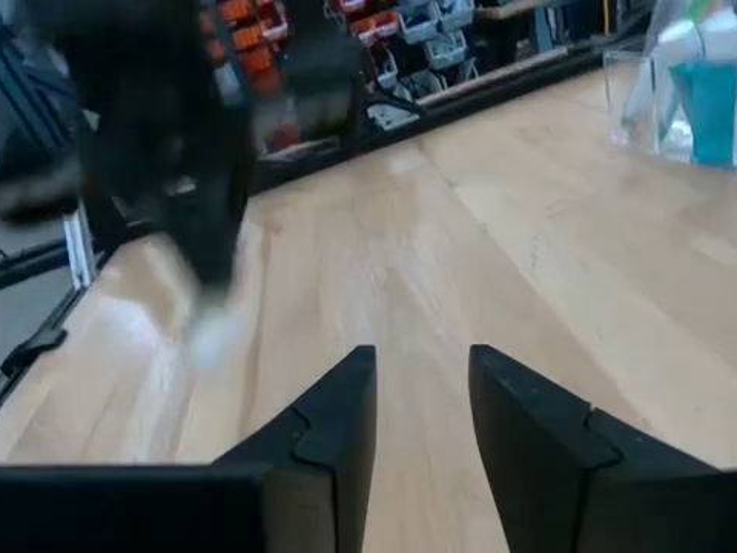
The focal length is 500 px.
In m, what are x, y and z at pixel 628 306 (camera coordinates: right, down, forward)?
(0.143, 0.017, 0.270)

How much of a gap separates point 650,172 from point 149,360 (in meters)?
0.418

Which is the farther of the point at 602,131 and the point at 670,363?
the point at 602,131

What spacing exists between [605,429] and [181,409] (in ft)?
1.007

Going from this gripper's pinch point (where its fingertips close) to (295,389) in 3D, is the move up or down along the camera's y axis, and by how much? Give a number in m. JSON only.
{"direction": "down", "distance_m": 0.050}

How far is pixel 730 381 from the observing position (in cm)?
21.2

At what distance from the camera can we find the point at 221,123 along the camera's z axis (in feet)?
0.684

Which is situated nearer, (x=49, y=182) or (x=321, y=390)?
(x=321, y=390)

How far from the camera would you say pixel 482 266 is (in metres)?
0.350

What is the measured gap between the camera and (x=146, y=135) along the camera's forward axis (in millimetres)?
202

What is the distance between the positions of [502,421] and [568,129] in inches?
19.38

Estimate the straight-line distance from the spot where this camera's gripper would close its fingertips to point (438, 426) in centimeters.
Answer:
14.7

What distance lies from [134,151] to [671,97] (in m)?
0.368

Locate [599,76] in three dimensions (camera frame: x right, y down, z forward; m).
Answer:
(0.292, -0.253, 0.622)

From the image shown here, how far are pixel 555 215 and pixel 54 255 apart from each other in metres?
0.651

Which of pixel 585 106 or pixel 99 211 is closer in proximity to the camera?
pixel 585 106

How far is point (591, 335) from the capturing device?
10.30 inches

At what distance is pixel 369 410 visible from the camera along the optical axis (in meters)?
0.084

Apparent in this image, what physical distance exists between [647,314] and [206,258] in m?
0.224

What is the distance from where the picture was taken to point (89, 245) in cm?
61.7

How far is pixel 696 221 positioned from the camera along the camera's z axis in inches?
12.31

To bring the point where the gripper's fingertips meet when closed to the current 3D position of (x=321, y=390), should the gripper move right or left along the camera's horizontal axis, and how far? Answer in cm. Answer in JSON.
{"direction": "left", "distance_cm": 1.9}

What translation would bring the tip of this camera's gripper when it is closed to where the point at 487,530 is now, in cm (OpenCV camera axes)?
(3.5, 8.1, 8.4)

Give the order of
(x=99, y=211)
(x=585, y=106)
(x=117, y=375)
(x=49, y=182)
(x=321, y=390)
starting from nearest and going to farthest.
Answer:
1. (x=321, y=390)
2. (x=49, y=182)
3. (x=117, y=375)
4. (x=585, y=106)
5. (x=99, y=211)

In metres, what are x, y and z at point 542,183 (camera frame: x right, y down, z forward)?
(0.151, -0.080, 0.427)

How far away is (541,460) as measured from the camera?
70 millimetres

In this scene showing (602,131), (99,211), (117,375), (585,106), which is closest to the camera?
(117,375)
